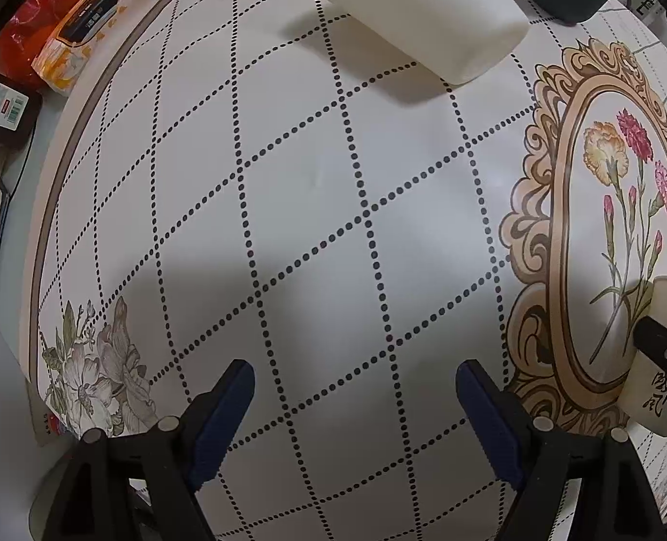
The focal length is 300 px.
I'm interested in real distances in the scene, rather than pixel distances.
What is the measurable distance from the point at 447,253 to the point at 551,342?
78 mm

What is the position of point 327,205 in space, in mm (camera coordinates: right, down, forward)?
(-3, -30, 135)

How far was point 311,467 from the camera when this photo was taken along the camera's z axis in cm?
13.6

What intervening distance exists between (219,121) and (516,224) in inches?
6.49

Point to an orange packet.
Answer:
(84, 18)

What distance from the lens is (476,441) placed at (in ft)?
0.420

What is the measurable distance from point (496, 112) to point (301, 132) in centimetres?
10.5

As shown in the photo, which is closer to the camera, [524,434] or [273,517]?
[524,434]

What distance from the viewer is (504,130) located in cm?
12.7

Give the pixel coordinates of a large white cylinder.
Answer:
(424, 14)

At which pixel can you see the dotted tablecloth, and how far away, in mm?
[302, 221], 136 mm

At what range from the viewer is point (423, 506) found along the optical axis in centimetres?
13.0

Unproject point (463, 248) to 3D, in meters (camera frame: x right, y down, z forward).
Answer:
(0.060, -0.011, 0.129)

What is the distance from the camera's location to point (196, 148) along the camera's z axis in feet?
0.464

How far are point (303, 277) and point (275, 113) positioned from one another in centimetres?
8.6

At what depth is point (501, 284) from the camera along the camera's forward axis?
5.03 inches

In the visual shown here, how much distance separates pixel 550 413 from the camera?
0.124 meters

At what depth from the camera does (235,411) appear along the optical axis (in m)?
0.089

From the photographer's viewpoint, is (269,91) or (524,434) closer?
(524,434)
